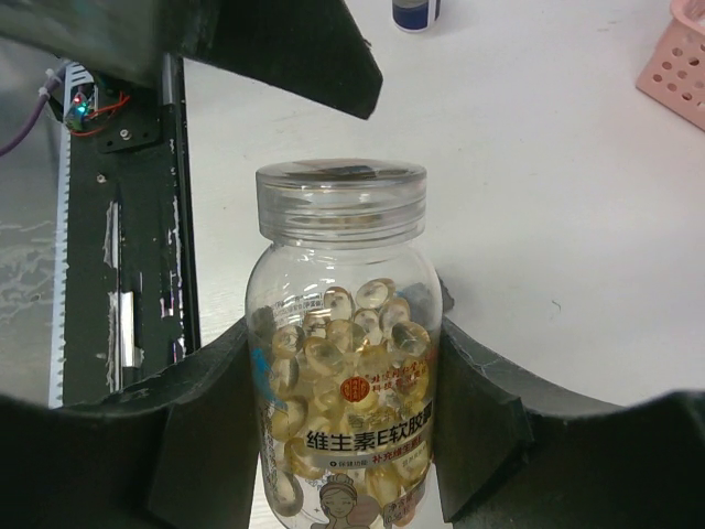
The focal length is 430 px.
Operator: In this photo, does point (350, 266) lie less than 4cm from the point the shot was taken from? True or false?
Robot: false
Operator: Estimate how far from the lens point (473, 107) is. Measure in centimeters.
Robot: 42.3cm
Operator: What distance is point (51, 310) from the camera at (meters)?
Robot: 0.400m
